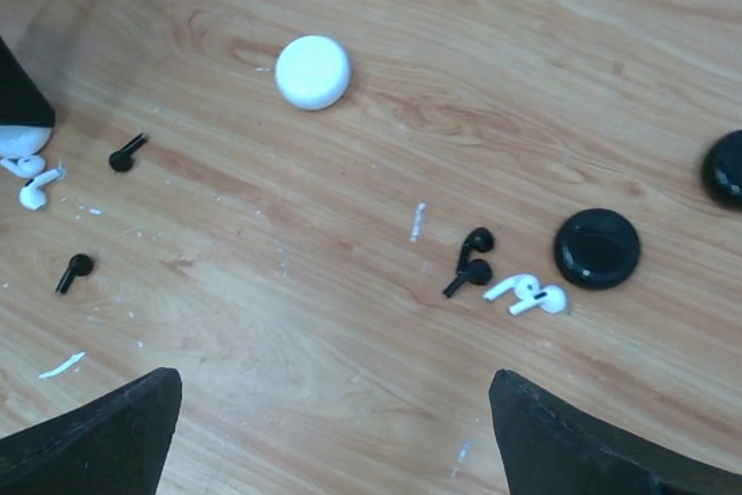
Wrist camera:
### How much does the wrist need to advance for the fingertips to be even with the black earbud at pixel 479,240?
About 16.1 cm

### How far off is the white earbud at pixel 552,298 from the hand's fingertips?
About 20.3 cm

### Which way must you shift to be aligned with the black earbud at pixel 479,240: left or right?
Right

